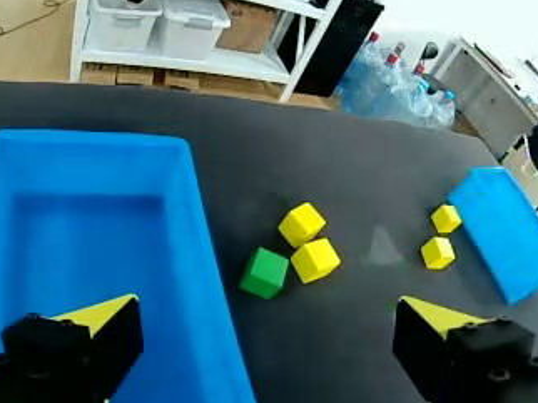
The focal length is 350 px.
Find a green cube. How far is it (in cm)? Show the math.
Pixel: (263, 278)
Edges: (247, 265), (283, 283)
Size in the image = sqrt((283 - 247)^2 + (283 - 265)^2) = 40 px
Real size: about 3.5 cm
Depth = focal length * real size / size in the image = 350 * 3.5 / 40 = 30.6 cm
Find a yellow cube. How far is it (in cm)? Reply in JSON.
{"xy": [314, 258], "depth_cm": 31.9}
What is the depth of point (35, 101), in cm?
33.9
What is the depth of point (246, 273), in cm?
30.0
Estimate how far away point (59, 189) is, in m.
0.277
